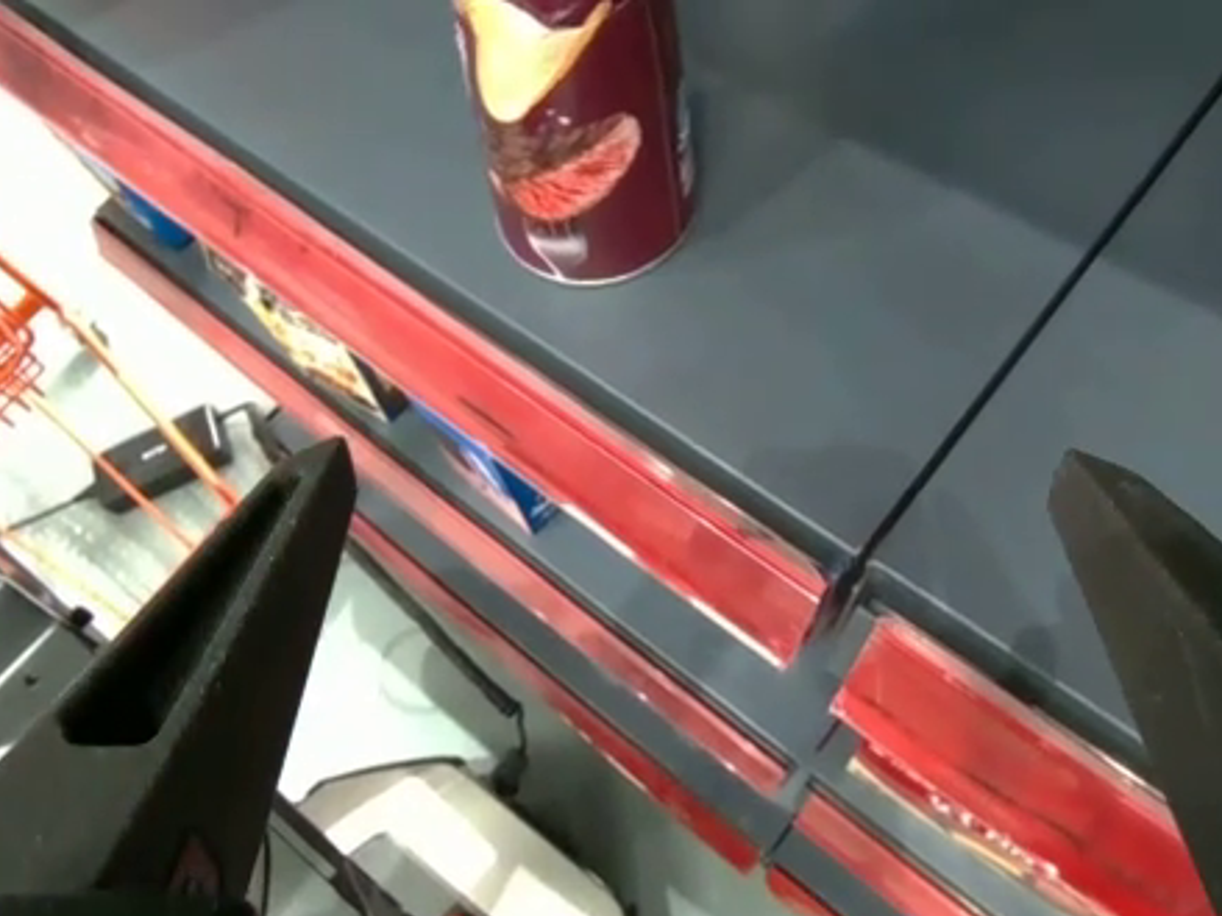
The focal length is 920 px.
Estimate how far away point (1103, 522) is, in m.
0.11
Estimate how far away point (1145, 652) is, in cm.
10.1
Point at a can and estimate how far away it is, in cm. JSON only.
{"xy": [572, 59], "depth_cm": 21.6}
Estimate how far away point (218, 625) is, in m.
0.09
